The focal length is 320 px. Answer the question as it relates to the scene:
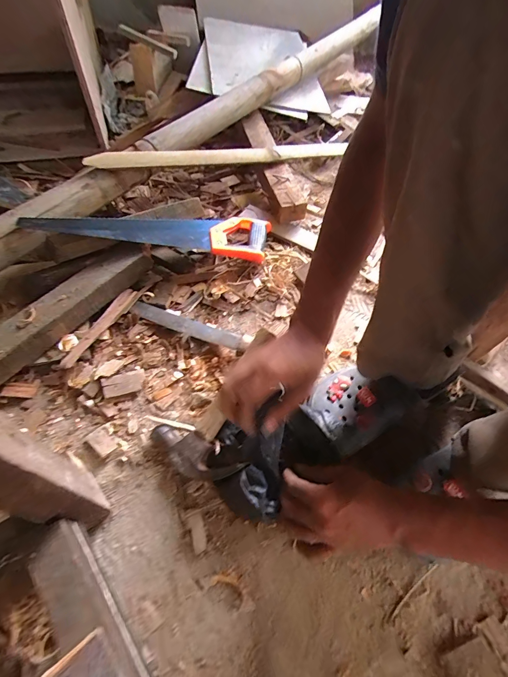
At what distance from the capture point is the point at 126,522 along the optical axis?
1.309ft

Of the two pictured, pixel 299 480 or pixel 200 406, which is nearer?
pixel 299 480

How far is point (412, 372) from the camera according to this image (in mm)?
378

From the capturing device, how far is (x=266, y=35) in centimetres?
109.8

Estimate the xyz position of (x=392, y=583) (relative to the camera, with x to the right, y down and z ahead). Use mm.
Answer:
(161, 285, 378)

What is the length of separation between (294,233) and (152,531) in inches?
23.46

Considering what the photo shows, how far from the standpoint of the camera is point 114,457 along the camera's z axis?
1.428 ft

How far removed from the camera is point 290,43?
1.14 m

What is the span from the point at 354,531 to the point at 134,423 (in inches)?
12.26

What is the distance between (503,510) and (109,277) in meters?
0.58

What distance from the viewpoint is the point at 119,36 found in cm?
104.4

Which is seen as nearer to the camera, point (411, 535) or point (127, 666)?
point (127, 666)

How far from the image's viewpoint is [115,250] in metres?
0.57

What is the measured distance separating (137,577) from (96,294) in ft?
1.29

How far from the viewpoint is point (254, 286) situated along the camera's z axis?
616 mm

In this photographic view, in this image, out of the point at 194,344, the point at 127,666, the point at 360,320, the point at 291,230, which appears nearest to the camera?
the point at 127,666

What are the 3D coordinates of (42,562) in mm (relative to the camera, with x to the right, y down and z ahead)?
(-184, 195, 283)

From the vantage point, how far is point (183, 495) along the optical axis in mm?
417

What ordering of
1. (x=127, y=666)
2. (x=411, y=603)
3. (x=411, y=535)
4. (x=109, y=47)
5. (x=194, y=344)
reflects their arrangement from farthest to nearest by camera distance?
(x=109, y=47)
(x=194, y=344)
(x=411, y=603)
(x=411, y=535)
(x=127, y=666)

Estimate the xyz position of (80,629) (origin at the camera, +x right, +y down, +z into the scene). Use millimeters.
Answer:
(-141, 235, 263)

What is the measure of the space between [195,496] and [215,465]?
0.149 feet

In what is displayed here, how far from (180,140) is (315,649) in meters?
0.87

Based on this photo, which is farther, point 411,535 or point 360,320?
point 360,320
